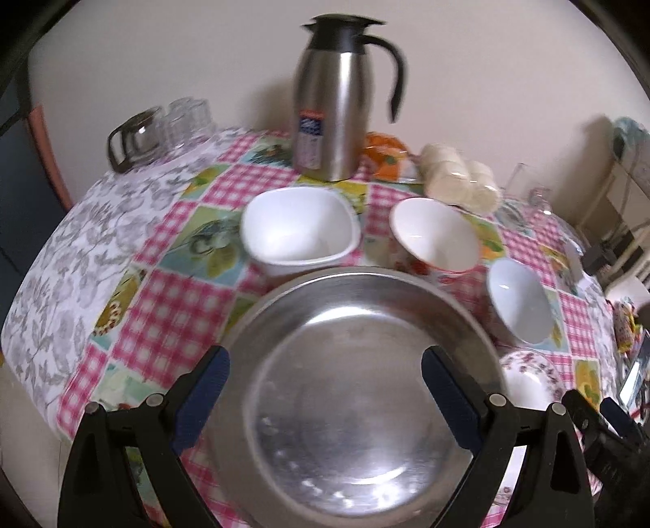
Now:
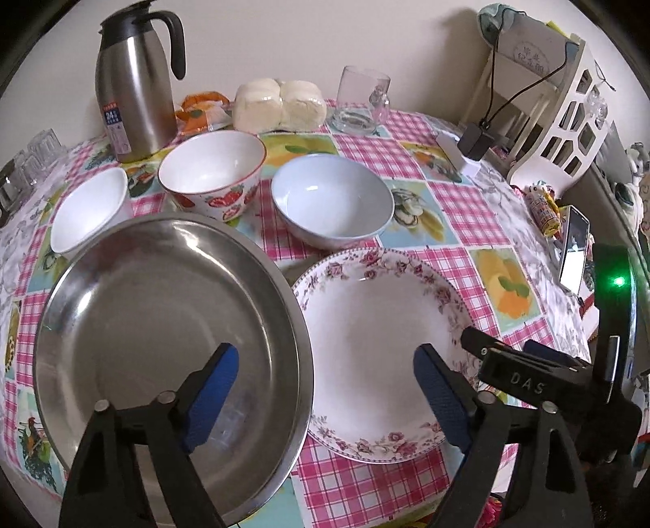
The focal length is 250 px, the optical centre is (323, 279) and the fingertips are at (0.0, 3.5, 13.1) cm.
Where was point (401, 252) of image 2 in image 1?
[544, 356]
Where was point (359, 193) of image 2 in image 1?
[528, 301]
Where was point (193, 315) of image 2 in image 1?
[424, 389]
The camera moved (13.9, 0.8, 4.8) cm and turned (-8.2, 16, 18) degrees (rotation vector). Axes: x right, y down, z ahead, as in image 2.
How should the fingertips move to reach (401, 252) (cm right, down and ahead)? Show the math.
Match in image 1: (544, 356)
Lens distortion: too large to triangulate
Estimated depth: about 22.4 cm
Right of the camera: about 7.3 cm
Down from the camera: about -2.5 cm
Offset = (right, down, depth) - fingertips = (7.3, -2.5, 22.4) - (0.0, 3.5, 13.1) = (7.3, -6.0, 9.3) cm
Between the fingers? no
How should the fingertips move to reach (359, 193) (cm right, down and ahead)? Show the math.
Match in image 1: (528, 301)
Lens distortion: too large to triangulate
Estimated depth: about 25.4 cm
Right of the camera: about 3.8 cm
Down from the camera: about -9.1 cm
Offset = (right, down, depth) - fingertips = (3.8, -9.1, 25.4) - (0.0, 3.5, 13.1) = (3.8, -12.6, 12.3) cm
Between the fingers? no
